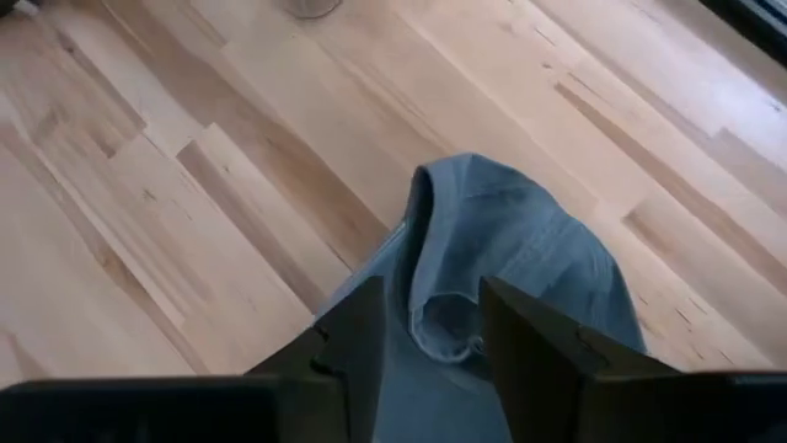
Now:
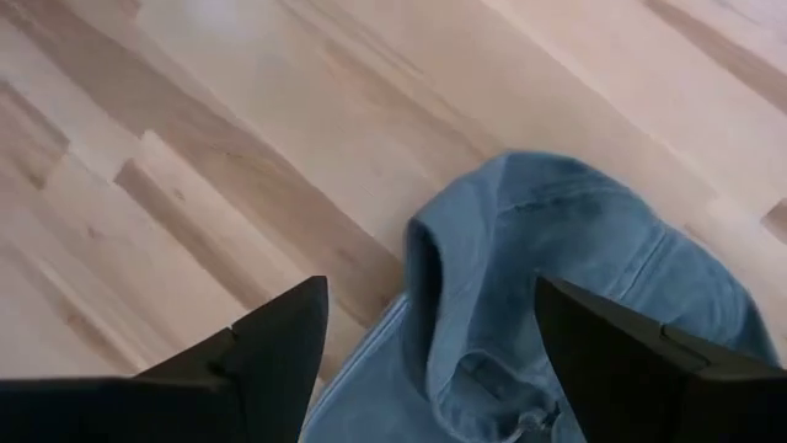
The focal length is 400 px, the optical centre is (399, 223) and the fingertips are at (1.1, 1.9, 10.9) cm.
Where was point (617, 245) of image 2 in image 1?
[536, 218]
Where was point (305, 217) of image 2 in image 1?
[323, 192]
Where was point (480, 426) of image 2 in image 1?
[440, 346]
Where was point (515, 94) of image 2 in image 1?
[477, 128]
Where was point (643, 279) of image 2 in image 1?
[551, 238]
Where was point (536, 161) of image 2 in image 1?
[488, 165]
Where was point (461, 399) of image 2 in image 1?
[429, 327]
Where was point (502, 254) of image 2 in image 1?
[464, 223]
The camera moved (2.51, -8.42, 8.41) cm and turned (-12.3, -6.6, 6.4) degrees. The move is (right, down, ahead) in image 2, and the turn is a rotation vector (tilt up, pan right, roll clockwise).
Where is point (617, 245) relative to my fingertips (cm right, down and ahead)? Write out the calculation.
Match in image 1: (536, 218)
Lens distortion: small
Corrected for the turn = (536, 218) rotated by (12.3, 6.6, -6.4) degrees = (589, 109)
Parallax in y = 109 − 245 = -136 px
Pixels from centre = 109 − 223 = -114 px
Depth = (focal length × move down − pixels from centre × move ahead) / parallax = (400 × (-8.42) − (-114) × 8.41) / (-136) = (-3368 − (-958.74)) / (-136) = -2409.26 / (-136) = 17.7 cm
Right of the camera ≈ 9.8 cm
Down from the camera ≈ 1.0 cm
From the fingertips = (right, down, depth) − fingertips = (9.8, 1.0, 17.7) − (1.1, 1.9, 10.9) = (8.7, -0.9, 6.8) cm
Between the fingers? no
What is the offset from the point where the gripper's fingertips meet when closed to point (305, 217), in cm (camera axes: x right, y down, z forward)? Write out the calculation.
Match in image 1: (323, 192)
Lens distortion: small
Corrected for the turn = (323, 192) rotated by (12.3, 6.6, -6.4) degrees = (360, 111)
Parallax in y = 111 − 217 = -106 px
Pixels from centre = 111 − 223 = -112 px
Depth = (focal length × move down − pixels from centre × move ahead) / parallax = (400 × (-8.42) − (-112) × 8.41) / (-106) = (-3368 − (-941.92)) / (-106) = -2426.08 / (-106) = 22.9 cm
Right of the camera = (x − centre x) × depth / focal length = (305 − 399) × 22.9 / 400 = -5.4 cm
Down from the camera = (y − centre y) × depth / focal length = (217 − 223) × 22.9 / 400 = -0.3 cm
From the fingertips = (right, down, depth) − fingertips = (-5.4, -0.3, 22.9) − (1.1, 1.9, 10.9) = (-6.5, -2.2, 12.0) cm
Between the fingers? no
